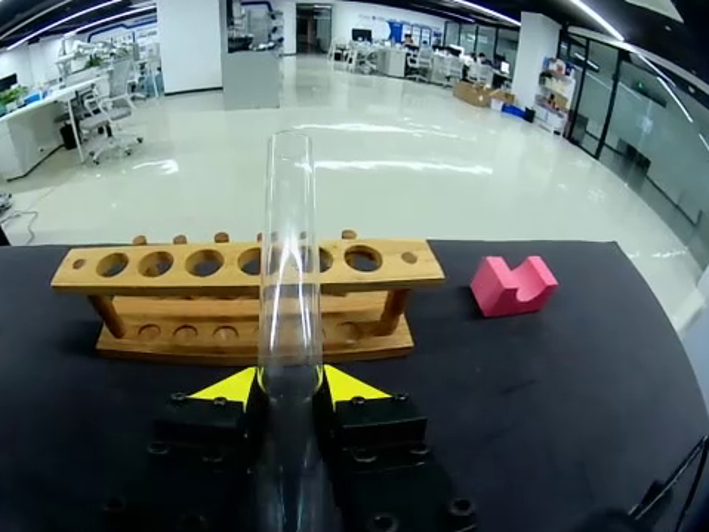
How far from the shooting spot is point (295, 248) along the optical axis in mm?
124

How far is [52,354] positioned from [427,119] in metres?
4.11

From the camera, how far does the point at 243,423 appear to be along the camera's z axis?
69 millimetres

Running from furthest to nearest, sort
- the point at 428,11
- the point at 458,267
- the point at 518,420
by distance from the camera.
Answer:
the point at 428,11, the point at 458,267, the point at 518,420

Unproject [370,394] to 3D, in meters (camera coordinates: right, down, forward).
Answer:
(0.006, 0.040, 0.091)

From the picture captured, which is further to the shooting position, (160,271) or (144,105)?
(144,105)

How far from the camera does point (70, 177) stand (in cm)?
179.4

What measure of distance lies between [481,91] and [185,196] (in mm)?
5477

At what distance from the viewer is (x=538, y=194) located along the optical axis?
2572 mm

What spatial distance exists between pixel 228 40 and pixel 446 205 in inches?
164.17

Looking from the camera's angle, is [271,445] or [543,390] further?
[543,390]

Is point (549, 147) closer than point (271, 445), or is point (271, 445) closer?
point (271, 445)

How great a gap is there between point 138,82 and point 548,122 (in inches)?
286.75

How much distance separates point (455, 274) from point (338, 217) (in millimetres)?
1525

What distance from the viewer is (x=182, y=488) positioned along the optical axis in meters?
0.05

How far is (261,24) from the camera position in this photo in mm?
4291

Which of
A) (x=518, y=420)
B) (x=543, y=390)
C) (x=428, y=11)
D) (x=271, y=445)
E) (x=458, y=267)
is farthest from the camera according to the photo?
(x=428, y=11)

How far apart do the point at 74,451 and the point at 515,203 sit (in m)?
2.77

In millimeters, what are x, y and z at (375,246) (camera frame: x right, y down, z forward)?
(12, -11, 186)

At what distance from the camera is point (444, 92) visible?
522.8 cm

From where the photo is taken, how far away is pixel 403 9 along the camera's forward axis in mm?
5098

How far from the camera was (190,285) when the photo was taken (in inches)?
5.72

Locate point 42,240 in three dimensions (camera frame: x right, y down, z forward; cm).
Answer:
(-191.7, -14.4, 121.2)
